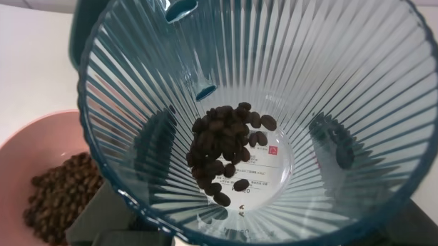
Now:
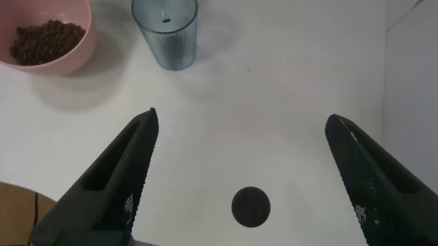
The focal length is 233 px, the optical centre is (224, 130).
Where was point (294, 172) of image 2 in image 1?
out of view
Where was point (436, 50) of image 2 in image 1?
out of view
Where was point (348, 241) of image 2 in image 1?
out of view
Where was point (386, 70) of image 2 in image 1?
out of view
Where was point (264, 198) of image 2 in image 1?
out of view
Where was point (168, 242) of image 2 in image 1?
out of view
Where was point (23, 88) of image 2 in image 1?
out of view
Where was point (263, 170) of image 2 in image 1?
out of view
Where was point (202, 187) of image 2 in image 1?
out of view
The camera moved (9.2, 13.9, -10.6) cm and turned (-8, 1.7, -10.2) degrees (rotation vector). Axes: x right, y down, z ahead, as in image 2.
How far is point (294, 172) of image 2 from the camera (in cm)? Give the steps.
In image 1: out of view, so can't triangulate
Depth: about 37.1 cm
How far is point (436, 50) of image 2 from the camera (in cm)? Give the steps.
In image 1: out of view, so can't triangulate
Depth: about 33.2 cm
